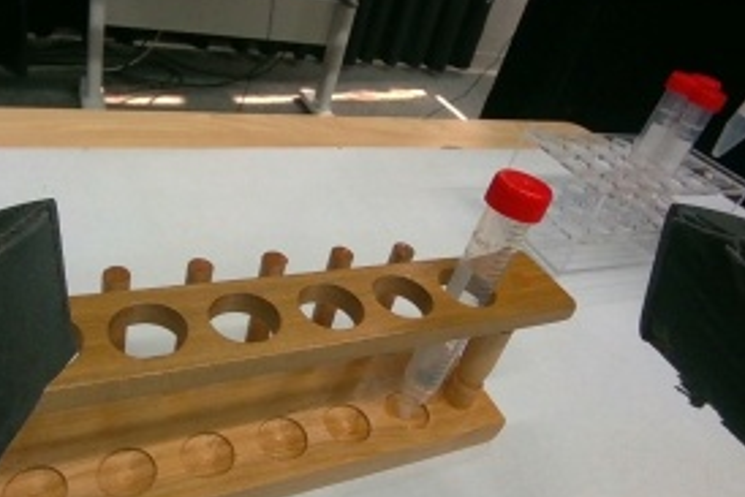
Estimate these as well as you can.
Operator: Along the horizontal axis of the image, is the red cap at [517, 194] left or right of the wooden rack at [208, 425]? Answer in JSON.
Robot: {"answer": "right"}
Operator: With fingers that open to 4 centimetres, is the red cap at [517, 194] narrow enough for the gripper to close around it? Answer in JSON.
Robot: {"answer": true}
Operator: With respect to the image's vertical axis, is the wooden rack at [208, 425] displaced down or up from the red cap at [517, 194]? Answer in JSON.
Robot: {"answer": "down"}
